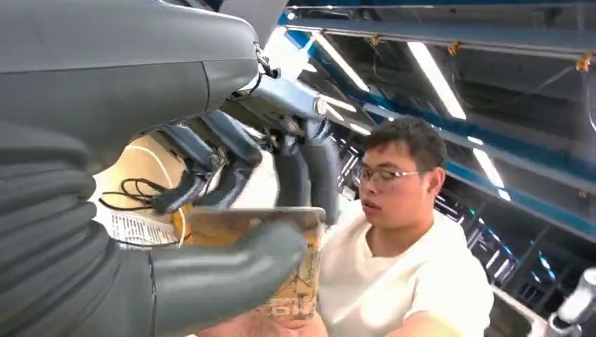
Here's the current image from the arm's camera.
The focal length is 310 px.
Prompt: Estimate how far from the lens the point at (x=500, y=32) is. Give it in centimeters. Number only.
Response: 220

Prompt: If I'm looking through this camera, how far away is the point at (x=546, y=44)? Give it in centimeters. Number only.
Response: 196

Prompt: The point at (x=500, y=32) to the point at (x=546, y=44), how far? Give it in centimeters. Number only.
Response: 33

